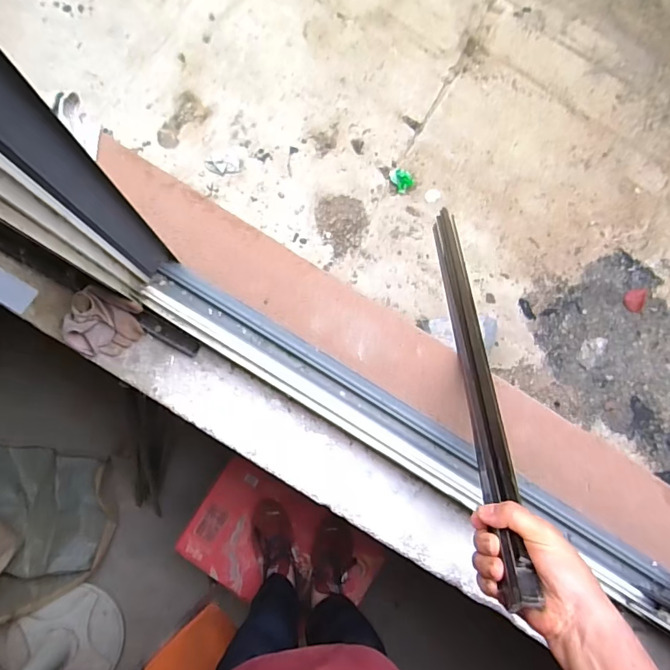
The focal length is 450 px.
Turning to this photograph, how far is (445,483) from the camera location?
23.25 inches

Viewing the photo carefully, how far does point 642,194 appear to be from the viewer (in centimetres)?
177.4

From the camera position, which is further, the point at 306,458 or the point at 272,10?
the point at 272,10

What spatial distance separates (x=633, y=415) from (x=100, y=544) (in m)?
1.89

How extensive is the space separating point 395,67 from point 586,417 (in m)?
1.48

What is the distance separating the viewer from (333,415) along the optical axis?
614 millimetres

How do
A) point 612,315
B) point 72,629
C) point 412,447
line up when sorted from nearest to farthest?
point 412,447
point 72,629
point 612,315

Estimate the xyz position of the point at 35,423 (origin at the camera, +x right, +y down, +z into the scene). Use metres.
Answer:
(-1.043, 0.307, 1.560)

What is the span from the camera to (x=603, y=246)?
1718 millimetres

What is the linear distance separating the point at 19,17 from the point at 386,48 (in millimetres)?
1362

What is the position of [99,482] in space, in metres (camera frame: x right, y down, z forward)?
(-0.787, 0.494, 1.495)

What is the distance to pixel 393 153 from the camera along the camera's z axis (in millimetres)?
1674

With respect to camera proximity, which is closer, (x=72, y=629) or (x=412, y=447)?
(x=412, y=447)

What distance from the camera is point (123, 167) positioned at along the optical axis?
684mm

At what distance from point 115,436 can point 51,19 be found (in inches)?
60.63

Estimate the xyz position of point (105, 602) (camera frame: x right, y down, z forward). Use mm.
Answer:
(-751, 876, 1466)

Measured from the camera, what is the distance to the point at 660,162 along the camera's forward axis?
6.052 ft

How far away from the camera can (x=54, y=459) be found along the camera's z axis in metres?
1.54

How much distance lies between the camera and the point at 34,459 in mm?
1533

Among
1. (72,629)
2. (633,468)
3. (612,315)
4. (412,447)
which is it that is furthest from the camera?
(612,315)

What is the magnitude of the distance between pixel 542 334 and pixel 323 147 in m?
1.04

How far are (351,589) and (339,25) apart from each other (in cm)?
193.7
